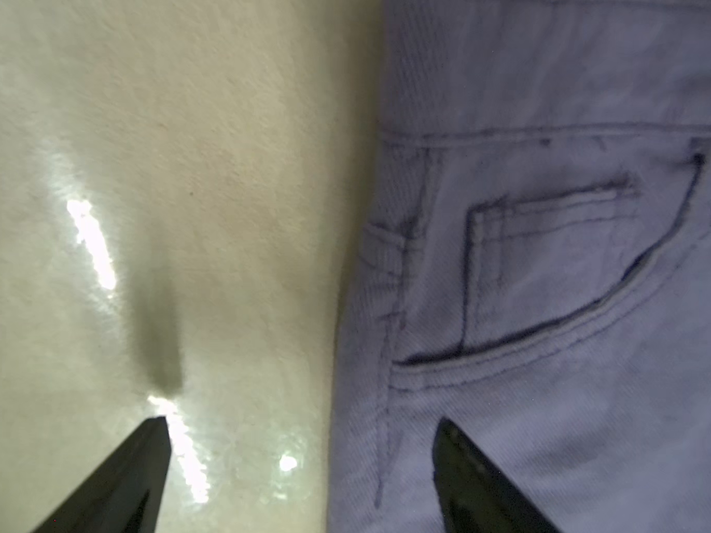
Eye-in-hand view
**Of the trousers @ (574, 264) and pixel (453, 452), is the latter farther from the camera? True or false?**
False.

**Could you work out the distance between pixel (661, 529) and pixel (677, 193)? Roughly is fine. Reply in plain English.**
Close to 147 millimeters.

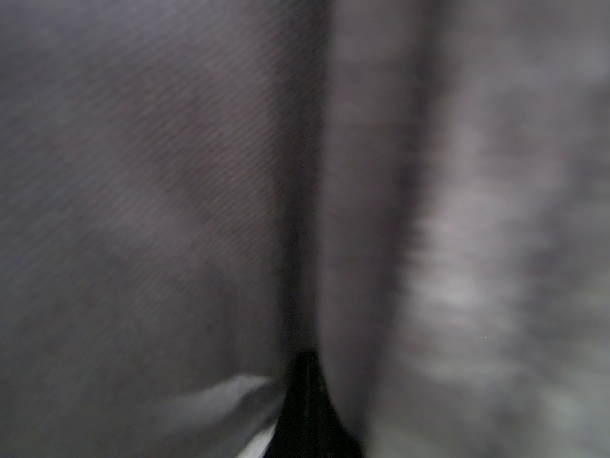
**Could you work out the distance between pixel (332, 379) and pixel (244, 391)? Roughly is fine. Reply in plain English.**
Close to 31 millimeters.

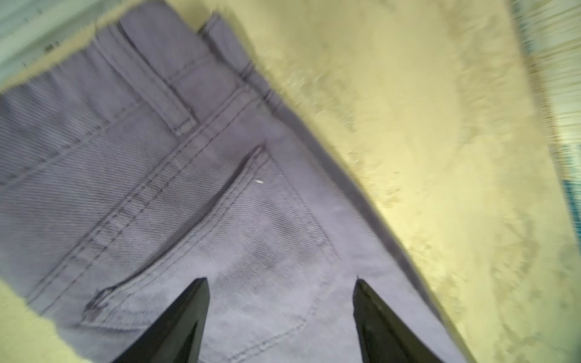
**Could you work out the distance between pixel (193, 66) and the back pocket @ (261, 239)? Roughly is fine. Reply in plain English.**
Close to 110 millimeters.

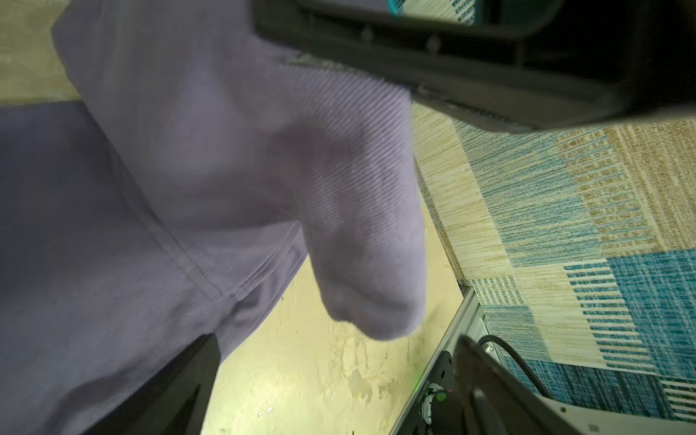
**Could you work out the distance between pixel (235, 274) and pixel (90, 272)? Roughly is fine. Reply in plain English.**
Close to 110 millimeters.

